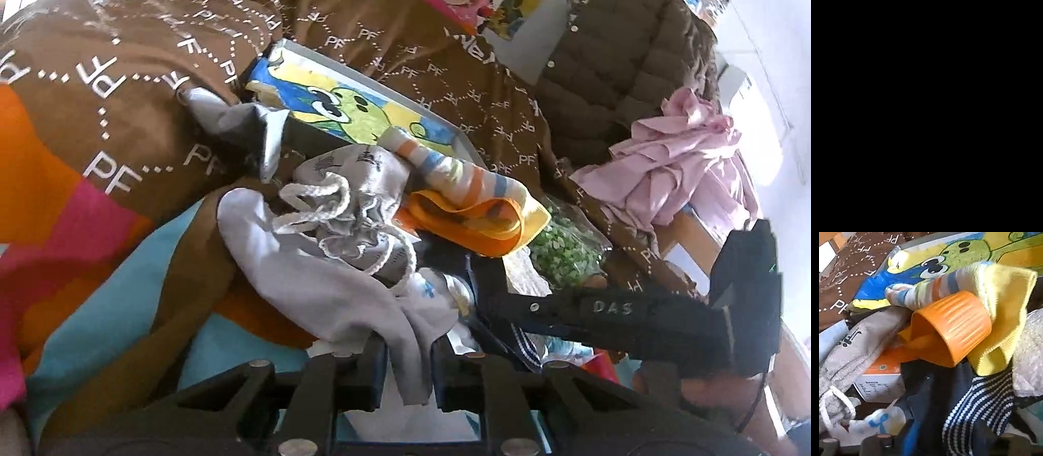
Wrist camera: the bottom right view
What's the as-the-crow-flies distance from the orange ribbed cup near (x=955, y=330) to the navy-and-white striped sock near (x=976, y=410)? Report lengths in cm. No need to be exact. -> 5 cm.
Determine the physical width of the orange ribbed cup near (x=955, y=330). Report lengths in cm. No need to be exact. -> 4 cm.
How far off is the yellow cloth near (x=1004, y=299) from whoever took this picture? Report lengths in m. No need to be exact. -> 0.17 m.
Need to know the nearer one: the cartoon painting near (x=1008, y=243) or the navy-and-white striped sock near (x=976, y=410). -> The navy-and-white striped sock.
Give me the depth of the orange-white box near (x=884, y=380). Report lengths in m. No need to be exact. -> 0.23 m.
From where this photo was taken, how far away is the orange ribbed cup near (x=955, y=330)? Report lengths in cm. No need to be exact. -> 16 cm.
